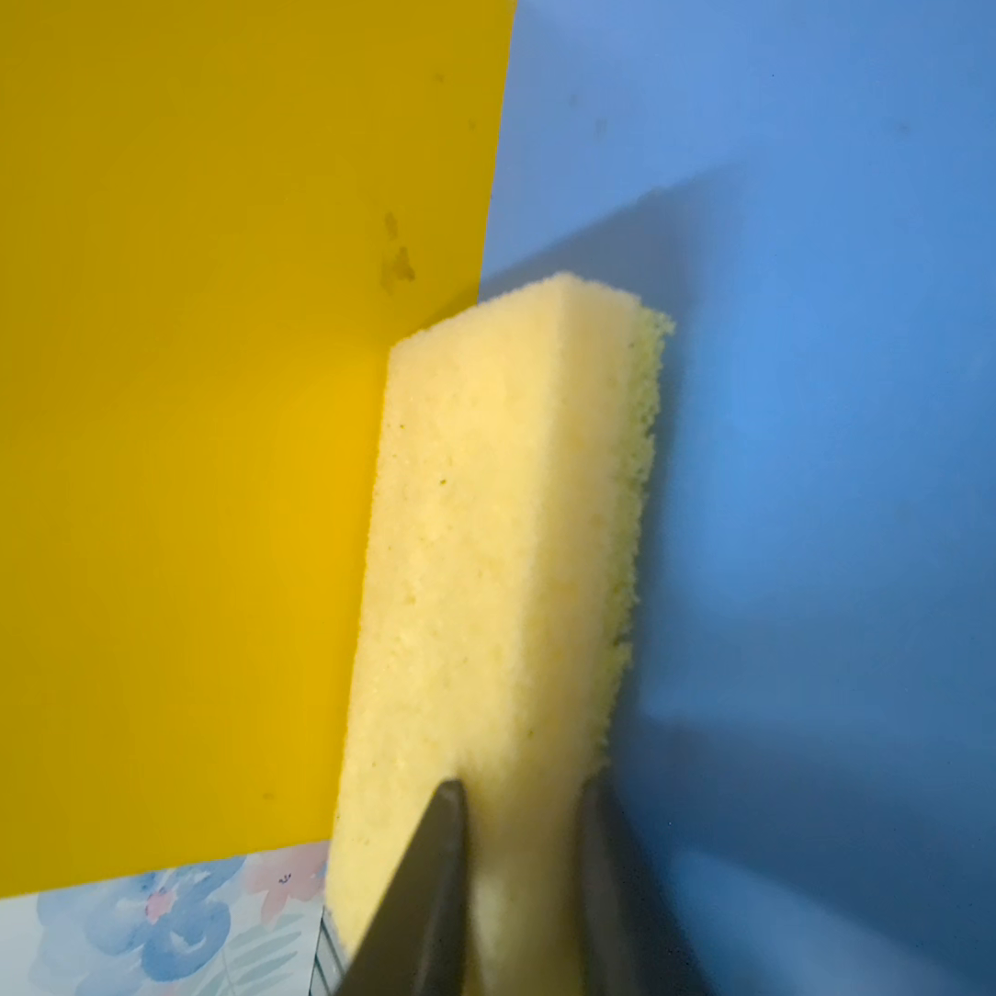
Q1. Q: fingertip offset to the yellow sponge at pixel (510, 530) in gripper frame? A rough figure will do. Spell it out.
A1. Left zero centimetres, then up four centimetres, then forward one centimetre.

